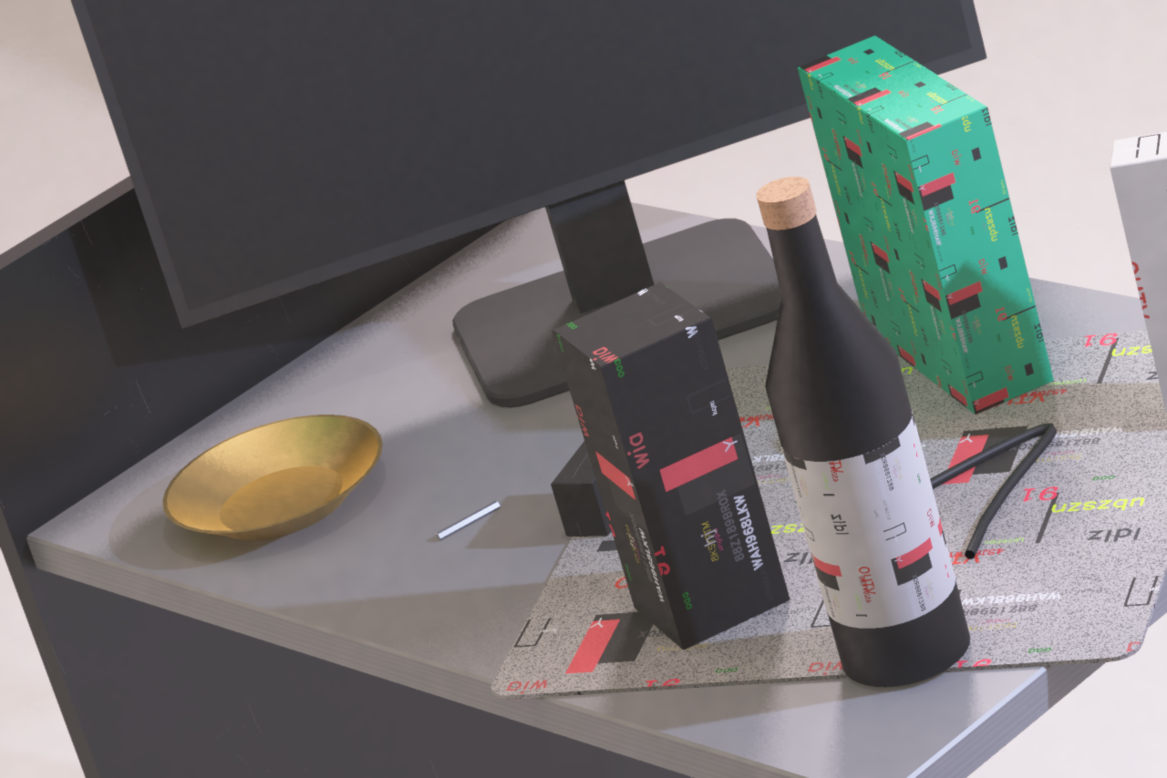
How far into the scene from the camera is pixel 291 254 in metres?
2.970

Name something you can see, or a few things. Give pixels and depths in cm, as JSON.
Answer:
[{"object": "plate", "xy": [273, 477], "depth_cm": 295.7}, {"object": "box", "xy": [672, 464], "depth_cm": 257.1}]

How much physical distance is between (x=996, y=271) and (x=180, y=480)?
57.6cm

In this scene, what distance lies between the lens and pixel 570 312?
3049 millimetres

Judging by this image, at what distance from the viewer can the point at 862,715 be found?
2505 mm

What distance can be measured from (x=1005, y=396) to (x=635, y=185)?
7.102ft

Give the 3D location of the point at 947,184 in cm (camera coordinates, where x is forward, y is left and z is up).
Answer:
(271.6, -22.3, 12.5)

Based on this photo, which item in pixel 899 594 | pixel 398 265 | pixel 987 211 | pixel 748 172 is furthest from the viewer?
pixel 748 172

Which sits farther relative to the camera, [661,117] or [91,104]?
[91,104]

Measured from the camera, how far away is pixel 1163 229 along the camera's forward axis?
2.632 m

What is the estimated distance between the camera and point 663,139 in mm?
2995

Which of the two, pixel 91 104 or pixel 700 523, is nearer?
pixel 700 523

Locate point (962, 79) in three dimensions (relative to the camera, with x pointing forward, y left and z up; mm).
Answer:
(4946, -423, 346)

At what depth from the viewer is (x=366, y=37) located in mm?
2921

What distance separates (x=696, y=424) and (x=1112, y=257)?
6.414 ft

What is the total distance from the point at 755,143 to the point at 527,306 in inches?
74.43

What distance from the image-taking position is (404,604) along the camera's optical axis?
2.763 m

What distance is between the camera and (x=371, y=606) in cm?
277.2
